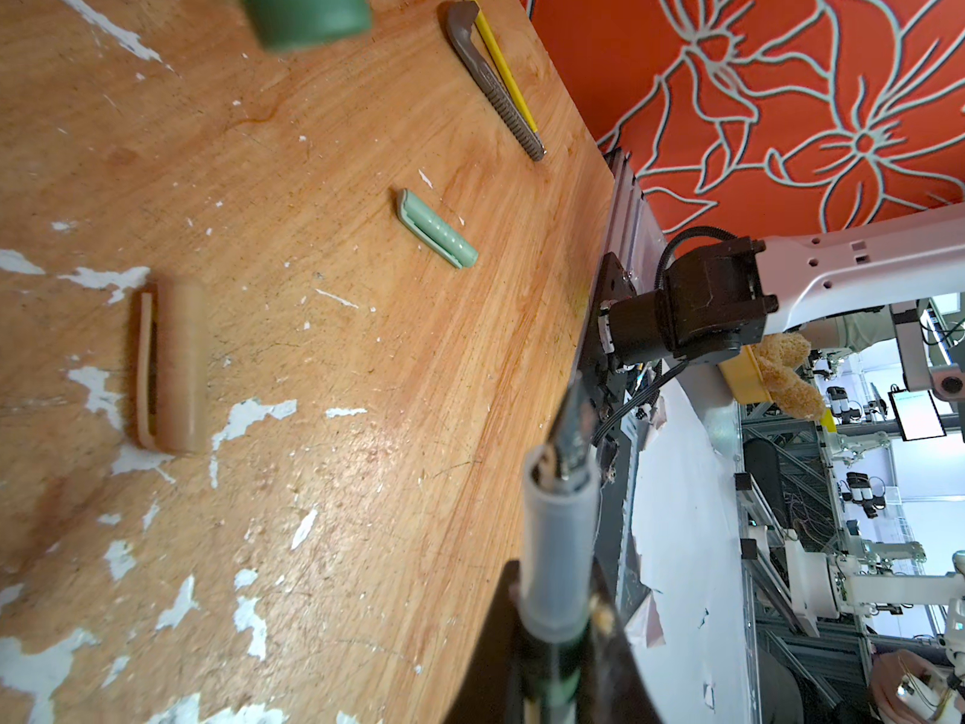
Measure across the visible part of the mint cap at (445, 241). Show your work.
True size: about 5.9 cm
Edges: (396, 198), (473, 265)
Size in pixels = sqrt((473 - 396)^2 + (265 - 198)^2) = 102 px
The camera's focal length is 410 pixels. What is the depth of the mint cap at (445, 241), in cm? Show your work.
Depth = focal length * true size / size in pixels = 410 * 5.9 / 102 = 23.7 cm
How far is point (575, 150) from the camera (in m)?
0.458
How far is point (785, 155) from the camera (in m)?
0.555
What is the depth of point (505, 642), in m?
0.069
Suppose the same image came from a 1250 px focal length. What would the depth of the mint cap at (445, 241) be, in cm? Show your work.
Depth = focal length * true size / size in pixels = 1250 * 5.9 / 102 = 72.3 cm
